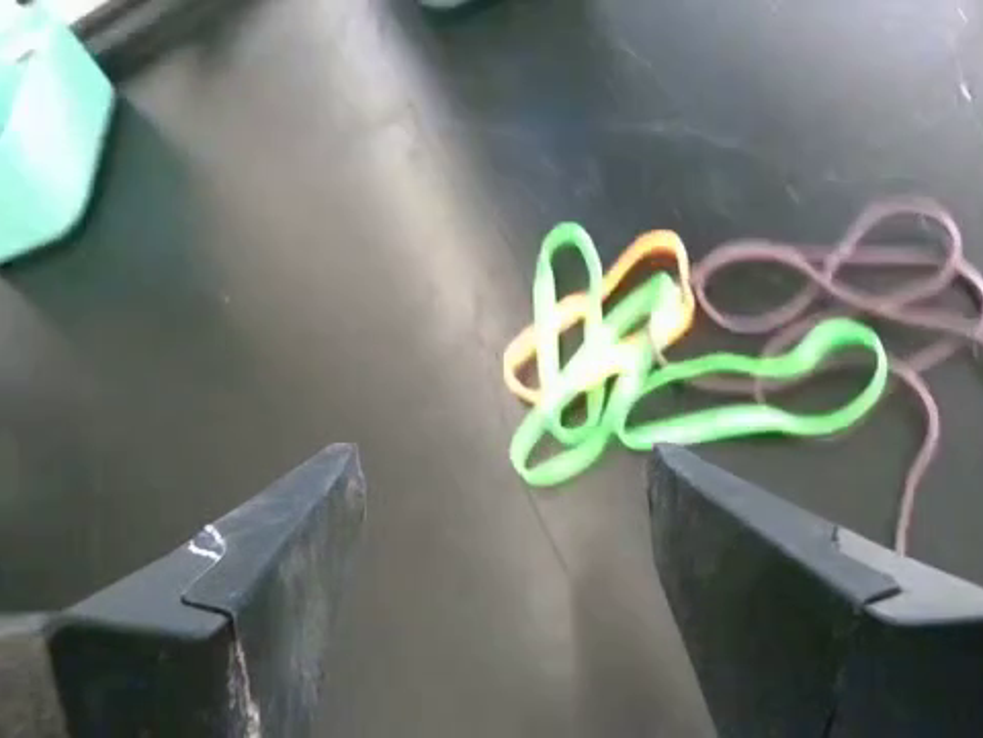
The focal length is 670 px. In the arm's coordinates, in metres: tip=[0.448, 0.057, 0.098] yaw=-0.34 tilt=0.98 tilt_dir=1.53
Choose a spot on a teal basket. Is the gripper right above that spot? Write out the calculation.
Teal basket: at (29, 91)
Spot straight below the gripper: (633, 608)
Offset right in the image ≈ -0.273 m
Offset up in the image ≈ 0.277 m
Image right, in the arm's axes = (cos(yaw), sin(yaw)) = (cos(-0.34), sin(-0.34)) = (0.943, -0.333)
Image up, in the arm's axes = (-sin(yaw), cos(yaw)) = (0.333, 0.943)
Move = offset right × image right + offset up × image up = -0.273 × (0.943, -0.333) + 0.277 × (0.333, 0.943) = (-0.165, 0.352) m
Target = tip + move = (0.448, 0.057) + (-0.165, 0.352) = (0.283, 0.409) m
Length of the move = √((-0.165)² + 0.352²) = 0.389 m
Lined up (within 0.02 m)? 0.389 ≥ 0.02, so no
